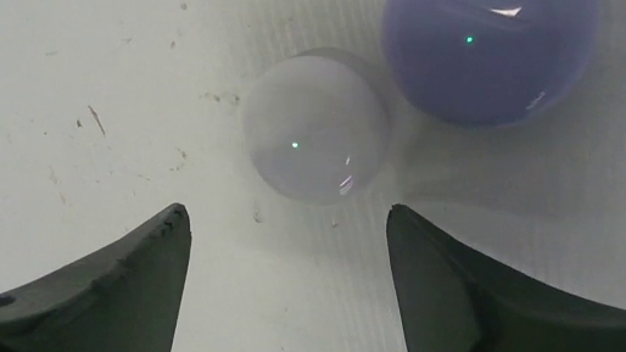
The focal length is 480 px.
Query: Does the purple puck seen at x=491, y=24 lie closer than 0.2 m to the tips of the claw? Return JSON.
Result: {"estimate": true}
